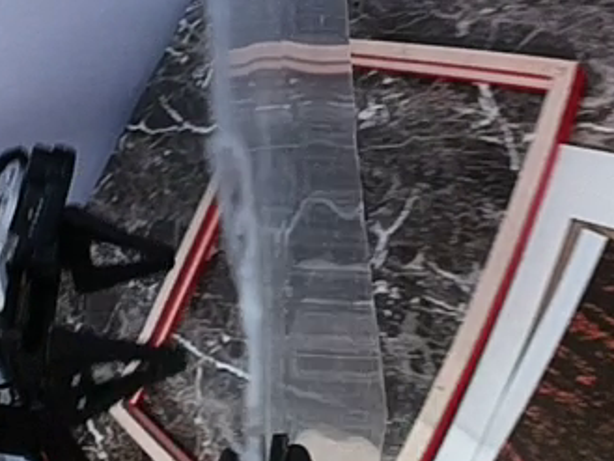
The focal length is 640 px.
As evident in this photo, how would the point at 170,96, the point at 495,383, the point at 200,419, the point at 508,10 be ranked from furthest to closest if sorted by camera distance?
1. the point at 170,96
2. the point at 200,419
3. the point at 508,10
4. the point at 495,383

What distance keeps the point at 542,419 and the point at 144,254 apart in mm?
281

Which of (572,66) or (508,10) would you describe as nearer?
(572,66)

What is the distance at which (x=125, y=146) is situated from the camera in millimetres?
819

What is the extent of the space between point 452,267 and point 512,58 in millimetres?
170

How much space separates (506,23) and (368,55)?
14.2 cm

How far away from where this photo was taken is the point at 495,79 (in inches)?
18.94

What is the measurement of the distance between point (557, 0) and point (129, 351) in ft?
1.333

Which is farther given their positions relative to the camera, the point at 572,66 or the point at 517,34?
the point at 517,34

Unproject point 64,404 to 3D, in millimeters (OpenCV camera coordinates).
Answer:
(-131, 99, 328)

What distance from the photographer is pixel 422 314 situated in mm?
466

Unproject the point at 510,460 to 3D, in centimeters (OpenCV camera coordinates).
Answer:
(13.1, 15.0, 38.4)

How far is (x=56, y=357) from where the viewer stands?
0.311 metres

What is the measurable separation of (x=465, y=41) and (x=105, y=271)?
1.123 feet

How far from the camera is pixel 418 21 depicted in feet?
1.818

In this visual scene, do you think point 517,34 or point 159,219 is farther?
point 159,219

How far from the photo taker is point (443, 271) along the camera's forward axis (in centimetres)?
46.6

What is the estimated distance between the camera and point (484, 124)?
1.570 ft

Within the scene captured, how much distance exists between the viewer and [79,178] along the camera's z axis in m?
0.865

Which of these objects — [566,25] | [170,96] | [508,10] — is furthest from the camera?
[170,96]

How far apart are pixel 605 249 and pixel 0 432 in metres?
0.640

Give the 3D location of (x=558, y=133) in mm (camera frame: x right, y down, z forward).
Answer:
(179, -65, 425)

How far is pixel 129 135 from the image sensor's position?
0.819 metres
